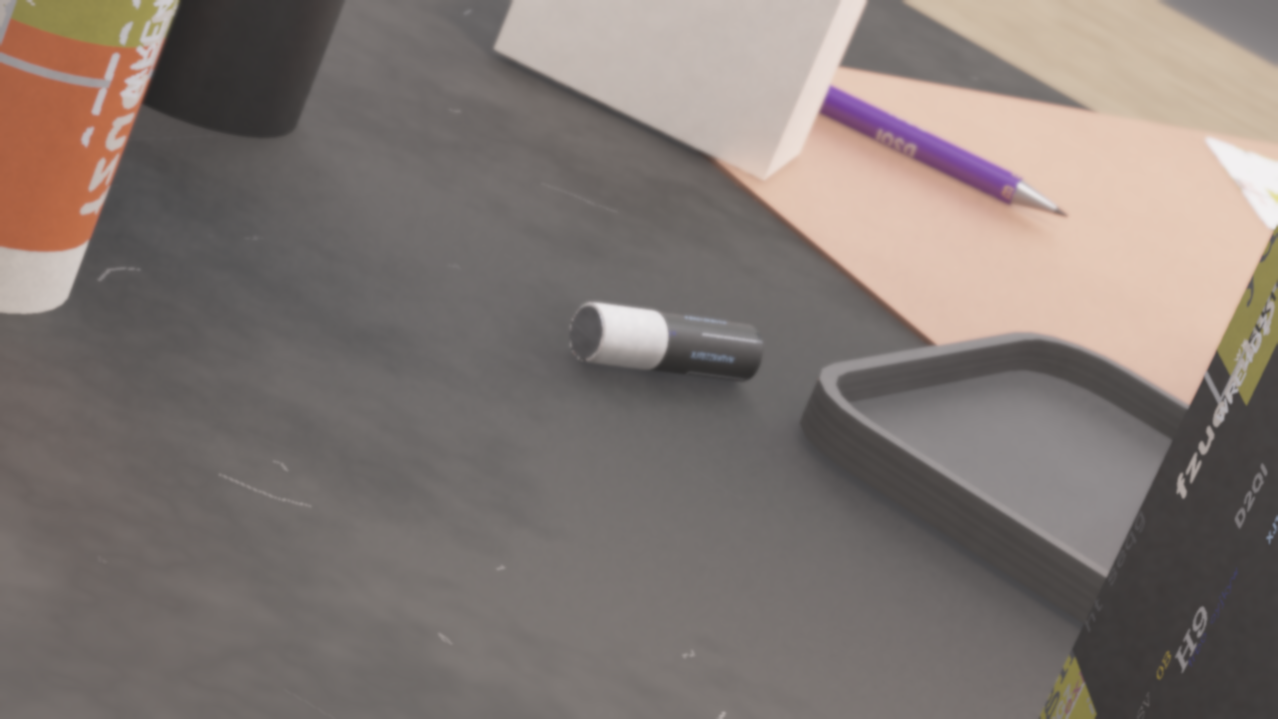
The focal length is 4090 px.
Weighing point [260, 612] against the battery at [665, 343] for camera distance, the nearer is point [260, 612].
The estimated distance from the battery at [665, 343] to point [1011, 468] is 9.7 centimetres.
Relative to the camera, point [666, 83] sits at a depth of 117.2 centimetres.
